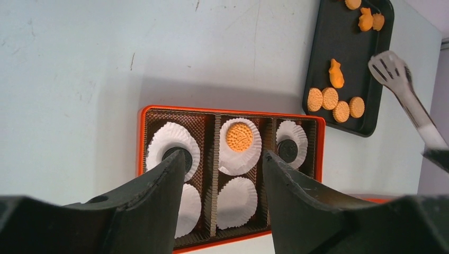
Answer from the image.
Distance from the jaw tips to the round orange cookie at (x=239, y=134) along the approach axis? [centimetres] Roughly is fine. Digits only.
15

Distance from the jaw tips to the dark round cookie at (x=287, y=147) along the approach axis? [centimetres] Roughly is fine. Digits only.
16

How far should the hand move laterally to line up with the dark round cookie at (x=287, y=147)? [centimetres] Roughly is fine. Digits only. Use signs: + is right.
+12

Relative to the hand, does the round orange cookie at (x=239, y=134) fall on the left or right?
right

